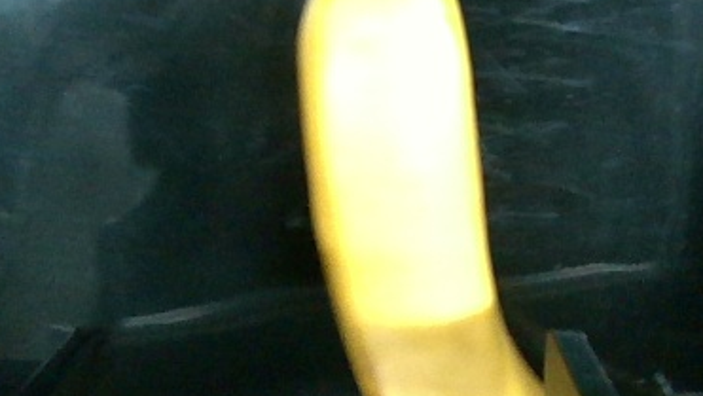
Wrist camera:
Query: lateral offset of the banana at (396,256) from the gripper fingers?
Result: 1.5 centimeters right.
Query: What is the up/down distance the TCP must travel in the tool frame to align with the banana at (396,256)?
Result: 3.0 centimeters up.
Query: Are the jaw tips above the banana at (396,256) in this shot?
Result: No.
